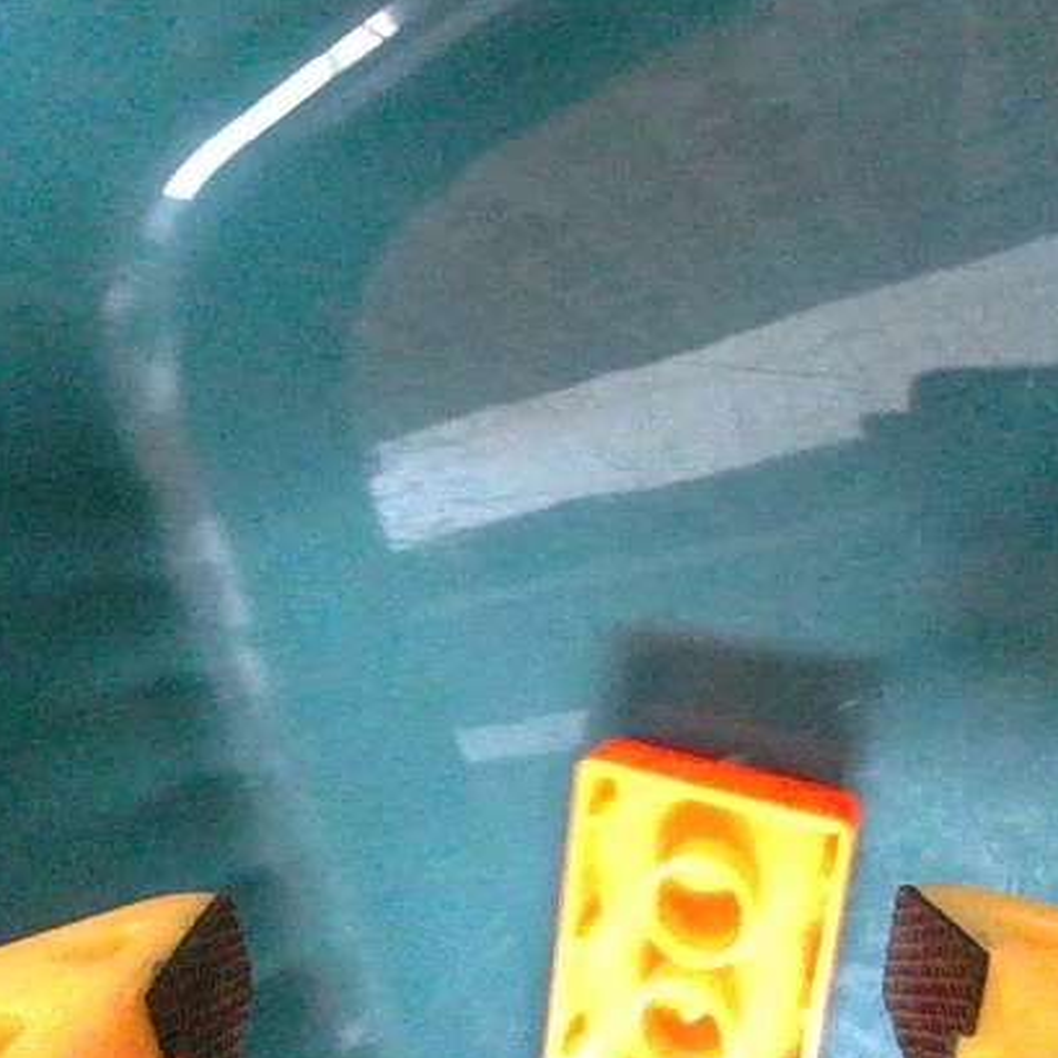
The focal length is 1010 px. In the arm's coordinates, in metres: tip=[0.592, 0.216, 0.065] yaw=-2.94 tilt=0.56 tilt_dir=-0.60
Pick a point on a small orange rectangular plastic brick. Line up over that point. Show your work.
Small orange rectangular plastic brick: pixel (694, 955)
Where the gripper would land: (662, 841)
Offset right in the image ~ 0.005 m
Offset up in the image ~ -0.012 m
Image right, in the arm's axes = (cos(yaw), sin(yaw)) = (cos(-2.94), sin(-2.94)) = (-0.980, -0.200)
Image up, in the arm's axes = (-sin(yaw), cos(yaw)) = (0.200, -0.980)
Move = offset right * image right + offset up * image up = 0.005 * (-0.980, -0.200) + (-0.012) * (0.200, -0.980) = (-0.007, 0.011) m
Target = tip + move = (0.592, 0.216) + (-0.007, 0.011) = (0.585, 0.227) m
Distance to move = sqrt((-0.007)**2 + 0.011**2) = 0.013 m
Lined up before moving (within 0.02 m)? 0.013 < 0.02, so yes
